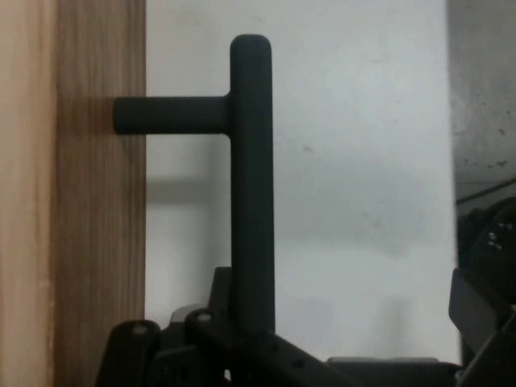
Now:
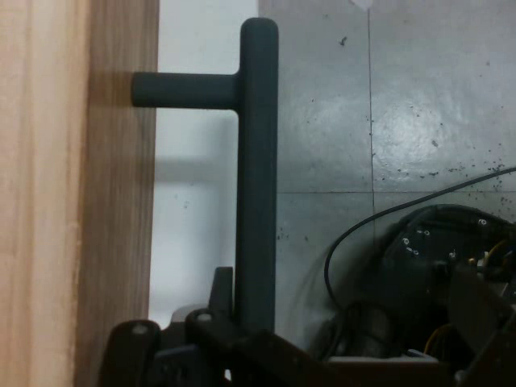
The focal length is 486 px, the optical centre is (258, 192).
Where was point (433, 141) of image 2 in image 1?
[500, 129]
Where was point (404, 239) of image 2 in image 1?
[490, 234]
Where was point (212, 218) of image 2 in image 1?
[405, 234]
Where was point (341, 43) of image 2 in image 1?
hidden
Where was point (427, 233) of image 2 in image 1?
[509, 226]
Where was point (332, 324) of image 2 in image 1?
hidden
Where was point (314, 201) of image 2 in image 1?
hidden
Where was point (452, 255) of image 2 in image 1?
out of view
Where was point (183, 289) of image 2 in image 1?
[380, 308]
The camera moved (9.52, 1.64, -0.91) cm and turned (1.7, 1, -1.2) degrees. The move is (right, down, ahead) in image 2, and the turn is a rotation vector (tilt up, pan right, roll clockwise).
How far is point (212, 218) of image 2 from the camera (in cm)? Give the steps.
Match in image 1: (405, 234)
Lens distortion: small
Without the rotation = (405, 234) rotated by (-1.7, -1, 1.2) degrees = (395, 251)
Parallax in x = 395 - 212 = 183 px
Pixels from centre = 395 - 258 = 137 px
Depth = (focal length · move right - pixels from centre · move ahead) / parallax = (486 · 9.52 - 137 · (-0.91)) / 183 = (4626.72 - (-124.67)) / 183 = 4751.39 / 183 = 26.0 cm
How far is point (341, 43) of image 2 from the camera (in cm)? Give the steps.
Match in image 1: hidden, so can't triangulate
Depth ≈ 89.7 cm
